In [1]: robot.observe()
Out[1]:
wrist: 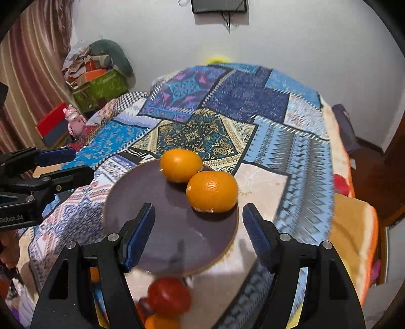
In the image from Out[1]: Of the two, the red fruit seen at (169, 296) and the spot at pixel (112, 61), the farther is the spot at pixel (112, 61).
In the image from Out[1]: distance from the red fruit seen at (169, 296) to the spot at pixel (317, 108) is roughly 21 in
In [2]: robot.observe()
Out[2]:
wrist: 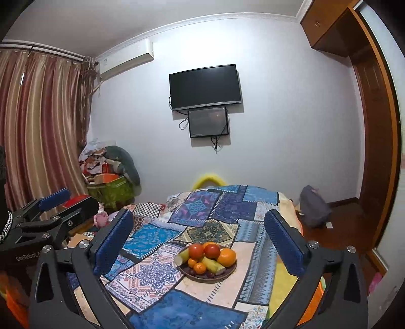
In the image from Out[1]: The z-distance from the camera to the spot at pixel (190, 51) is 41 in.
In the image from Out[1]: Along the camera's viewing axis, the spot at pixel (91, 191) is 10 in out.
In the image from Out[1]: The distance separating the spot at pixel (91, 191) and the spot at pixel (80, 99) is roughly 59 in.
